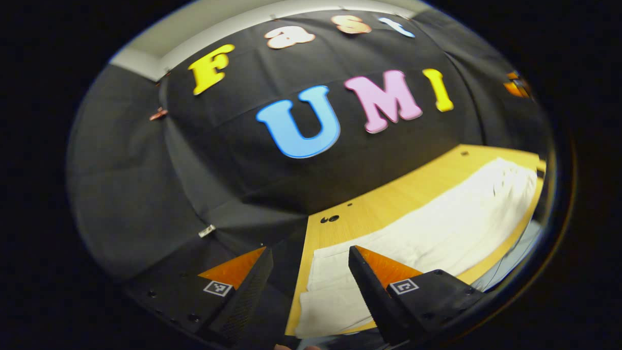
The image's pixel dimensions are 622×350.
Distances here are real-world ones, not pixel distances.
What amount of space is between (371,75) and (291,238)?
96.9 cm

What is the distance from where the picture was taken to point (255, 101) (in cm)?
56.5

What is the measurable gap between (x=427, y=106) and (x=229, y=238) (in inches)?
48.28

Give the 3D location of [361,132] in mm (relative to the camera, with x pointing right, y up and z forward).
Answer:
(214, 202, 649)

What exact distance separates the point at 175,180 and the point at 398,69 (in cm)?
120.1

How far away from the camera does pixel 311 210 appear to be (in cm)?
79.9

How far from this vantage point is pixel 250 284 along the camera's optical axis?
0.073 m

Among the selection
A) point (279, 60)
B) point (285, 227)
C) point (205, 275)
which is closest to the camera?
point (205, 275)

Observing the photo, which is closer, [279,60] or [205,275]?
[205,275]

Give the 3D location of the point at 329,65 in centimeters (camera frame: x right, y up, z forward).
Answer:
(7.9, 51.8, 53.1)

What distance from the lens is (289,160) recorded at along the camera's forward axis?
2.221ft

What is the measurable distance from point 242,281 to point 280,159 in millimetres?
623

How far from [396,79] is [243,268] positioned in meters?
0.867

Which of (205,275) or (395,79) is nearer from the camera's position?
(205,275)

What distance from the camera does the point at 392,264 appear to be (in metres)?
0.092

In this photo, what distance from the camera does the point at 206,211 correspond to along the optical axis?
0.628 meters

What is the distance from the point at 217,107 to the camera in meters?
0.560

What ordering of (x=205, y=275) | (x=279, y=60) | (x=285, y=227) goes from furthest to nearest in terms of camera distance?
(x=285, y=227), (x=279, y=60), (x=205, y=275)

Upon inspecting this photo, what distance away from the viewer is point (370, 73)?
0.549 meters

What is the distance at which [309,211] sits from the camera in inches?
31.42

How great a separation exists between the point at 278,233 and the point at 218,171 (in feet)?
1.477

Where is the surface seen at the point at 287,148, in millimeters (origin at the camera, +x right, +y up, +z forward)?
(-93, 122, 643)

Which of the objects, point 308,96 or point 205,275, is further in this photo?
point 308,96
